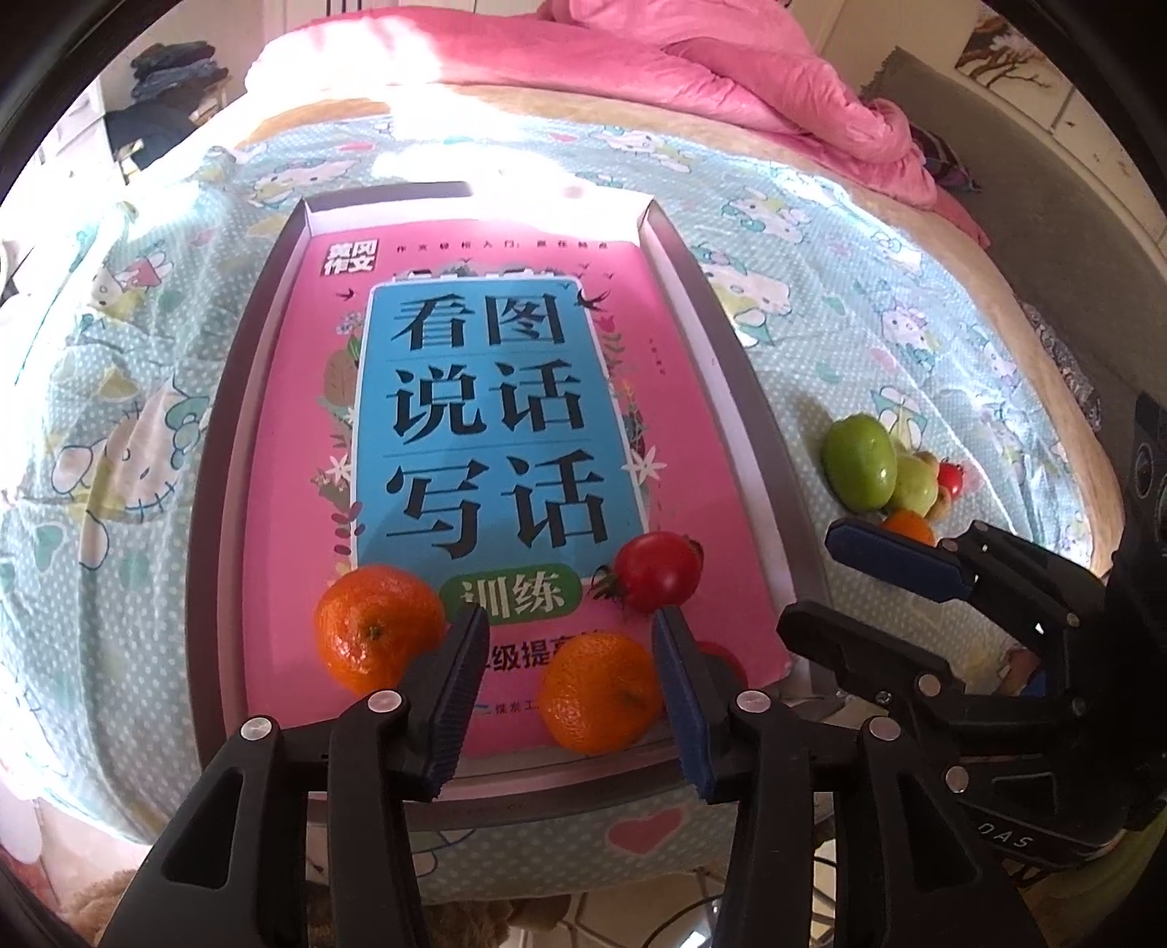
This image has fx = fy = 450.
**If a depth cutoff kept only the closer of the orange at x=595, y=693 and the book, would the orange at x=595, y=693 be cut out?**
no

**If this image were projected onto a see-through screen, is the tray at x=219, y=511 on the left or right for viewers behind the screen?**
right

